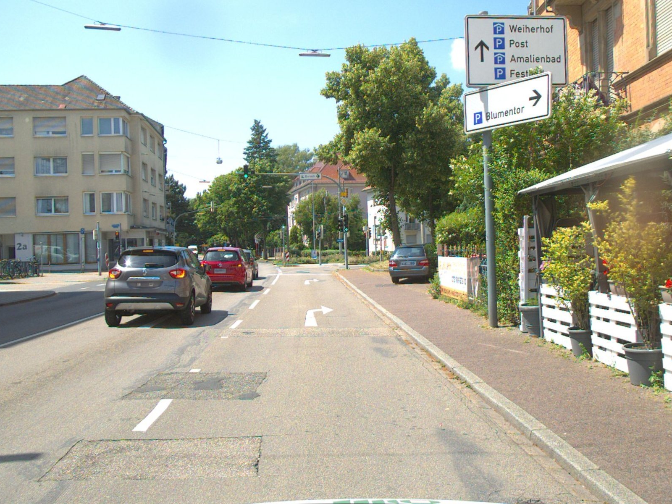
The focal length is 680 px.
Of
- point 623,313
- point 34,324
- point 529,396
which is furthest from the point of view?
point 34,324

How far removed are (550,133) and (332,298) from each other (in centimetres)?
1101

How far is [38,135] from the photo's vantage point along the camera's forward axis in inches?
2122

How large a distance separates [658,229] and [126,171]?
53046mm

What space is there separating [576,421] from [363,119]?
33.1 meters

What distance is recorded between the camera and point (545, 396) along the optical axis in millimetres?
6802

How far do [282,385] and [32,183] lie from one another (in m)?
51.5

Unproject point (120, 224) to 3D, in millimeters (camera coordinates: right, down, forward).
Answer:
(-17075, -2093, 54085)

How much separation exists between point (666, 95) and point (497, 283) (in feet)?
16.7

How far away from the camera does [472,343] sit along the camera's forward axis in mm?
10494

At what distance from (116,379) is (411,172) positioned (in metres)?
28.9

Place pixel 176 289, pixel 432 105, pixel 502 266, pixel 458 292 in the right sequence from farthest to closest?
pixel 432 105
pixel 458 292
pixel 176 289
pixel 502 266

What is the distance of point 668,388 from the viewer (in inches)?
263

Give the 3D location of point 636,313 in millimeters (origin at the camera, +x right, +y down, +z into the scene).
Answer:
(3144, 620, 7035)

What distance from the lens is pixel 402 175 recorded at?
3686cm

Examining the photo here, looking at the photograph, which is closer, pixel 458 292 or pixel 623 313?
pixel 623 313

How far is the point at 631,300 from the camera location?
7.34 metres

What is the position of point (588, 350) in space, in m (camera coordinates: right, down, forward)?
(3.15, 1.18, 8.42)

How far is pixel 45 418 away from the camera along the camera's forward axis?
6.49 meters

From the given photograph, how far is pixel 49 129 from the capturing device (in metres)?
53.8

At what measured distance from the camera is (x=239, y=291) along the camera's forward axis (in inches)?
1021

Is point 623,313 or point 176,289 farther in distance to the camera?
point 176,289

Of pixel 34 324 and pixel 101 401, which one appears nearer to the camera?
pixel 101 401
